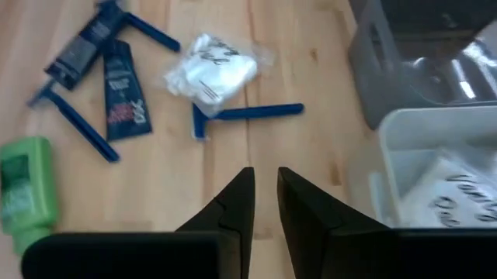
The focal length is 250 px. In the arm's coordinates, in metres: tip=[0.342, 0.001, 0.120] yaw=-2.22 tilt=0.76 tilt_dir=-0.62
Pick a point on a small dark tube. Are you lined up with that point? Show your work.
Small dark tube: pixel (123, 101)
Where the gripper would land if lowered straight down: (262, 215)
Offset right in the image ≈ -0.139 m
Offset up in the image ≈ 0.107 m
Image right, in the arm's axes = (cos(yaw), sin(yaw)) = (cos(-2.22), sin(-2.22)) = (-0.605, -0.797)
Image up, in the arm's axes = (-sin(yaw), cos(yaw)) = (0.797, -0.605)
Move = offset right * image right + offset up * image up = -0.139 * (-0.605, -0.797) + 0.107 * (0.797, -0.605) = (0.169, 0.046) m
Target = tip + move = (0.342, 0.001) + (0.169, 0.046) = (0.511, 0.047) m
Distance to move = sqrt(0.169^2 + 0.046^2) = 0.175 m
Lined up (within 0.02 m)? 0.175 >= 0.02, so no
